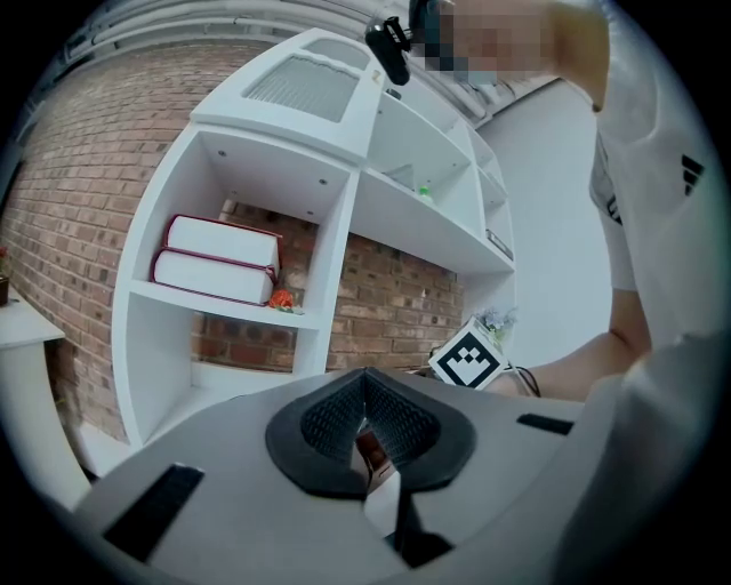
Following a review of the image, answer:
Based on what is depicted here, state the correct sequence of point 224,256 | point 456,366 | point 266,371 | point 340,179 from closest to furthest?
point 456,366
point 224,256
point 340,179
point 266,371

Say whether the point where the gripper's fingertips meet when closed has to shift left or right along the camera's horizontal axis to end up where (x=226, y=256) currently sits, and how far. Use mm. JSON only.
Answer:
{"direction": "left", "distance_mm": 196}

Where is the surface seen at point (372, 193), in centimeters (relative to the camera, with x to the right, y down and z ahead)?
(2.0, -18.8, 32.1)

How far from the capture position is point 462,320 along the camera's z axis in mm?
742

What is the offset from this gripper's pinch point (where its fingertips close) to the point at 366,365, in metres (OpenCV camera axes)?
(0.003, 0.226, 0.474)

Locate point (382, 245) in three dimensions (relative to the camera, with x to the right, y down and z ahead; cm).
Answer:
(7.2, -16.0, 63.9)

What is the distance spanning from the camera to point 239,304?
0.187 metres

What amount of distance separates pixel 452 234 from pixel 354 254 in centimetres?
31.7

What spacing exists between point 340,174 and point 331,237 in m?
0.109

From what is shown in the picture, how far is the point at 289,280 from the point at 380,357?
0.419 m

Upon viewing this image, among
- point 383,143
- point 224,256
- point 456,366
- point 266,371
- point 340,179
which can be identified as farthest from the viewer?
point 383,143

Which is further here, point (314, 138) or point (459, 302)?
point (459, 302)

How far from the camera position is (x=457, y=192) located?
0.526m

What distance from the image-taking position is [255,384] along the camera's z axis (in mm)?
344

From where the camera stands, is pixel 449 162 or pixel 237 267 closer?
pixel 237 267

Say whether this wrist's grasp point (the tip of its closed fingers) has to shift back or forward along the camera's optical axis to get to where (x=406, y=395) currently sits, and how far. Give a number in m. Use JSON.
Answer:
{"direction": "back", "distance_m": 0.043}

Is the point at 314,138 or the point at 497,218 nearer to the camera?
the point at 314,138

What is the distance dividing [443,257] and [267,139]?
1.991 feet

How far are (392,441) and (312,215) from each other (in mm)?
445

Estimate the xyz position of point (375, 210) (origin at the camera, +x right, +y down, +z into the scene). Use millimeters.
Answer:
(28, -178, 382)

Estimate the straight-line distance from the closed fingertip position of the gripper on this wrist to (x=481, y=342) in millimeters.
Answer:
130

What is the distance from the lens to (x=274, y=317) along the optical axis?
19.3 cm

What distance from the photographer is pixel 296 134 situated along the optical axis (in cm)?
19.7

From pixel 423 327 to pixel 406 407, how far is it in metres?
0.705

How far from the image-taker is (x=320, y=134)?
20.8 cm

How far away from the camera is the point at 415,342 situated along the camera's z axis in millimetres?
691

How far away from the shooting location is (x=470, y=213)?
475 millimetres
